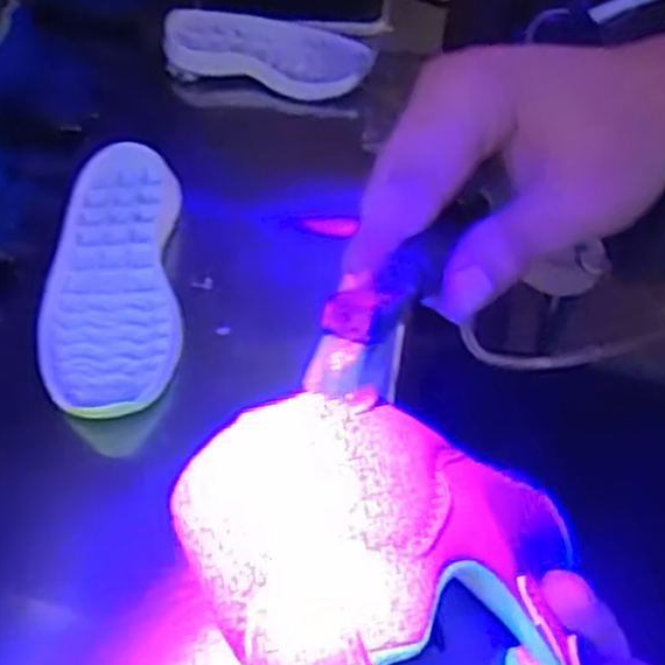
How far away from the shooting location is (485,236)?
28.2 centimetres

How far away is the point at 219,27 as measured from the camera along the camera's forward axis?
2.307 feet

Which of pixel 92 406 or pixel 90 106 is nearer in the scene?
pixel 92 406

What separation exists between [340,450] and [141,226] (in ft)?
1.35

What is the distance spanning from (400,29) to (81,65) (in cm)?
28.1

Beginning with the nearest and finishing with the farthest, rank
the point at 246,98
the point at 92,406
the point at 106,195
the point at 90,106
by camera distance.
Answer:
1. the point at 92,406
2. the point at 106,195
3. the point at 246,98
4. the point at 90,106

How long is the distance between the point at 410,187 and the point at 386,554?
4.73 inches

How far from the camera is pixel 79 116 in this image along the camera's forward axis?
2.466 feet

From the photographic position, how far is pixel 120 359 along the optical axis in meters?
0.54

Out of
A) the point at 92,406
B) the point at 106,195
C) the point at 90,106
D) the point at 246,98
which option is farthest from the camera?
the point at 90,106

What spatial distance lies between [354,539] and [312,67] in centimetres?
54.1

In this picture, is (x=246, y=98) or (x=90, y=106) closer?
(x=246, y=98)

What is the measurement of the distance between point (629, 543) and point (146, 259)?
1.220 feet

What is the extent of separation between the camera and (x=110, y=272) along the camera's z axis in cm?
57.4

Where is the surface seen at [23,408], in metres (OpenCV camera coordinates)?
(-0.205, 0.049, 0.621)

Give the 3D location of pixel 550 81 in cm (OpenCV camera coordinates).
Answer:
(7.3, -8.5, 30.4)

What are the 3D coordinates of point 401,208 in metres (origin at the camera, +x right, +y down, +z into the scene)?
(0.021, -0.038, 0.278)

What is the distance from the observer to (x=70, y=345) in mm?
546

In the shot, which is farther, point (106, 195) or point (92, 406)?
point (106, 195)

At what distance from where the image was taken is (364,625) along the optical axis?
0.627 feet

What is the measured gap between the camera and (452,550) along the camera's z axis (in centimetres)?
21.7

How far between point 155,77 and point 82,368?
36.5 cm

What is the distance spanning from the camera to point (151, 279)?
568 millimetres
